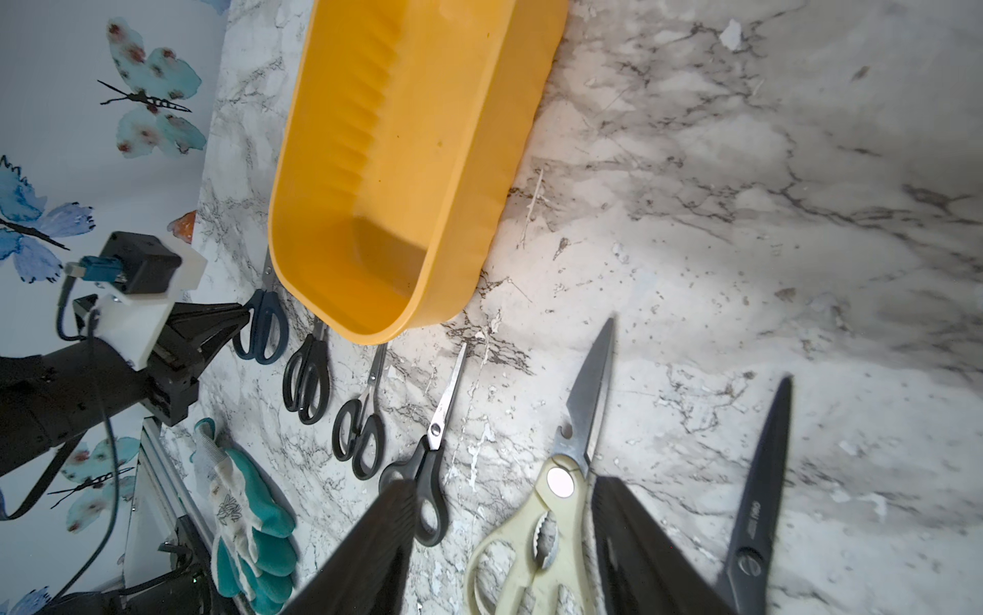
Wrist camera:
**If the cream-handled shears at 554,511 started tipping sideways toward the black-bladed scissors at 760,478, which side of the cream-handled shears at 554,511, right or left as the camera sees it, would need a brace?
A. right
B. left**
A.

**Looking through the wrist camera, on which side of the gripper would you not find the black-bladed scissors at 760,478: left or right?
A. right
B. left**
B.

